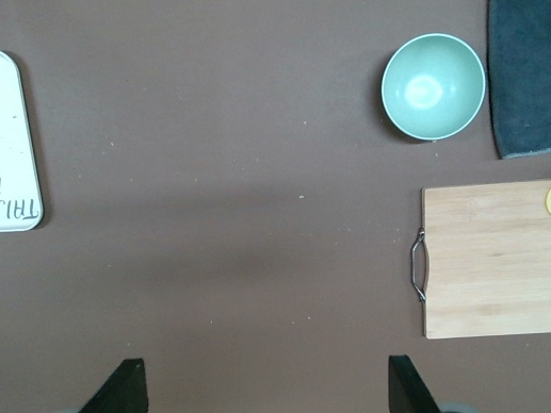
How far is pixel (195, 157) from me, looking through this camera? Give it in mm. 619
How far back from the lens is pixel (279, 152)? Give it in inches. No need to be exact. 24
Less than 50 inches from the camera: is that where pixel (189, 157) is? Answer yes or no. yes
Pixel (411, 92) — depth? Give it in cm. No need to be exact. 57
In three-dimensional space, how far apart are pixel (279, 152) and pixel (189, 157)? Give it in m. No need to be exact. 0.13
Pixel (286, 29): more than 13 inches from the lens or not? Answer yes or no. yes
